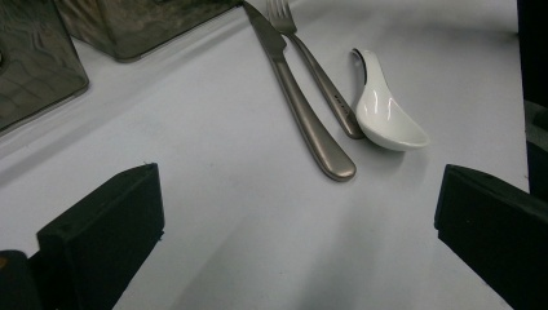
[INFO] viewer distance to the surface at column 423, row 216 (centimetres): 15.0
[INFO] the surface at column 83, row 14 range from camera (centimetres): 18.5
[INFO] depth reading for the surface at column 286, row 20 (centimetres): 26.6
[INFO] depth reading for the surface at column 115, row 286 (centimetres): 6.3
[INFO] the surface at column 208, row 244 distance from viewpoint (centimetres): 12.6
